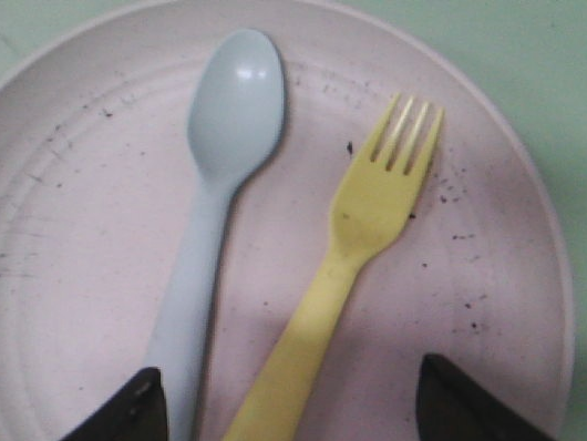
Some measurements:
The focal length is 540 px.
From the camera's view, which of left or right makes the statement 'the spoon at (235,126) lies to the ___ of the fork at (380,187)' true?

left

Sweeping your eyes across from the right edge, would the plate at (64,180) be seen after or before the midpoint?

after

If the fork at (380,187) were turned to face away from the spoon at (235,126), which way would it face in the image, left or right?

right

